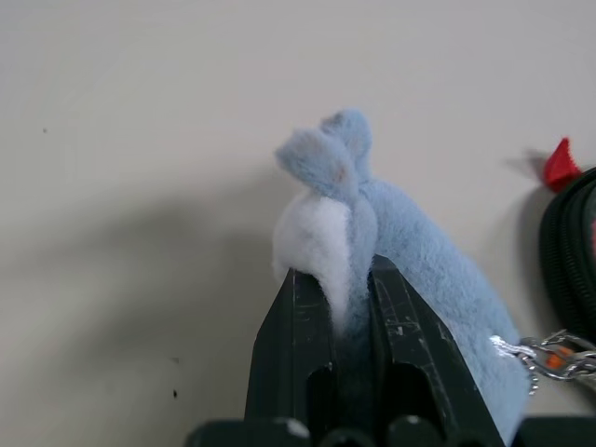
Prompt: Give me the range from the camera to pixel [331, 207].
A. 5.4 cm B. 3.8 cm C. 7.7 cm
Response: C. 7.7 cm

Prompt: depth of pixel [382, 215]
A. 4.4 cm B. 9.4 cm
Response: B. 9.4 cm

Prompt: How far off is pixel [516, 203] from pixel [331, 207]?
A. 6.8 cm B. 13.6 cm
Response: B. 13.6 cm

